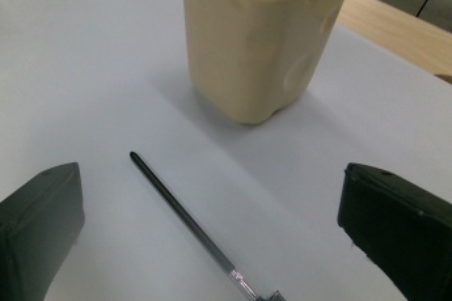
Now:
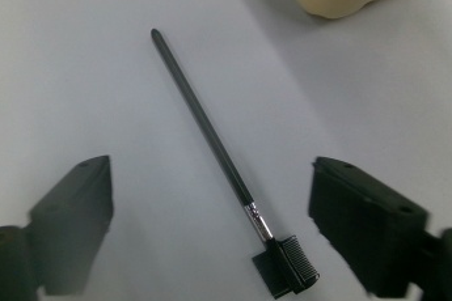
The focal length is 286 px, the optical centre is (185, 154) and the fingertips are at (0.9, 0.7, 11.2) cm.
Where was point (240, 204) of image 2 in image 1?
[223, 272]
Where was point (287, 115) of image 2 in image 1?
[245, 195]
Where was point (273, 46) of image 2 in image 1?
[221, 149]
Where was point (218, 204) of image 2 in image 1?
[205, 277]
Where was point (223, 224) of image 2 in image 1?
[210, 294]
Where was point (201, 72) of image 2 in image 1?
[172, 175]
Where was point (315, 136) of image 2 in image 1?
[270, 207]
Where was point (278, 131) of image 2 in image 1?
[241, 208]
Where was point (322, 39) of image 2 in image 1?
[254, 138]
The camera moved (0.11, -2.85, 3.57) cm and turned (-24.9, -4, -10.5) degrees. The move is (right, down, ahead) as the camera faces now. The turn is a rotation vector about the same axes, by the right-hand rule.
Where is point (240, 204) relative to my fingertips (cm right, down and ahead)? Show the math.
Same point in image 1: (223, 272)
Lens distortion: small
Without the rotation = (223, 272) rotated by (24.9, 4, 10.5) degrees = (230, 149)
Disparity in y = 149 - 204 = -55 px
Pixels from centre = 149 - 154 = -5 px
Depth = (focal length * move down - pixels from centre * move ahead) / disparity = (286 * (-2.85) - (-5) * 3.57) / (-55) = (-815.1 - (-17.85)) / (-55) = -797.25 / (-55) = 14.5 cm
Right of the camera = (x - centre x) * depth / focal length = (240 - 185) * 14.5 / 286 = 2.8 cm
Down from the camera = (y - centre y) * depth / focal length = (204 - 154) * 14.5 / 286 = 2.5 cm
From the fingertips = (right, down, depth) - fingertips = (2.8, 2.5, 14.5) - (0.9, 0.7, 11.2) = (1.9, 1.8, 3.3) cm
Would the fingertips close on that exact spot? no
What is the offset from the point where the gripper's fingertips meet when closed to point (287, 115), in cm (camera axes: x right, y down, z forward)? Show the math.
Same point in image 1: (245, 195)
Lens distortion: small
Without the rotation = (245, 195) rotated by (24.9, 4, 10.5) degrees = (271, 81)
Disparity in y = 81 - 115 = -34 px
Pixels from centre = 81 - 154 = -73 px
Depth = (focal length * move down - pixels from centre * move ahead) / disparity = (286 * (-2.85) - (-73) * 3.57) / (-34) = (-815.1 - (-260.61)) / (-34) = -554.49 / (-34) = 16.3 cm
Right of the camera = (x - centre x) * depth / focal length = (287 - 185) * 16.3 / 286 = 5.8 cm
Down from the camera = (y - centre y) * depth / focal length = (115 - 154) * 16.3 / 286 = -2.2 cm
From the fingertips = (right, down, depth) - fingertips = (5.8, -2.2, 16.3) - (0.9, 0.7, 11.2) = (4.9, -2.9, 5.1) cm
Would the fingertips close on that exact spot? no
